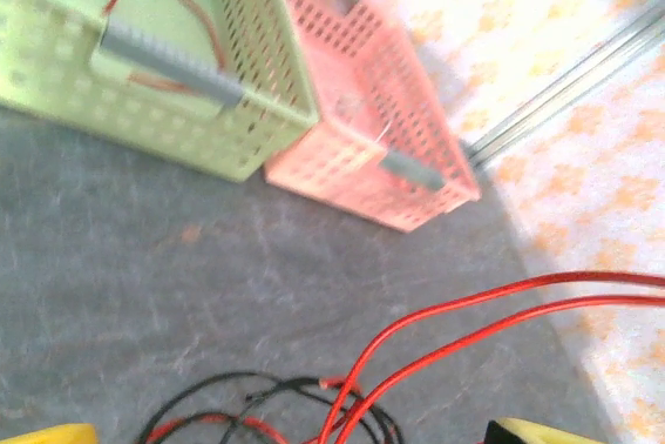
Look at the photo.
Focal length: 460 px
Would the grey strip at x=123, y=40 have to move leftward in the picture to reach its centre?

no

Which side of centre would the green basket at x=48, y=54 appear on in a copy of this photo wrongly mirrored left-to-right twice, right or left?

left

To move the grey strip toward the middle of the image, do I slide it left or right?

right

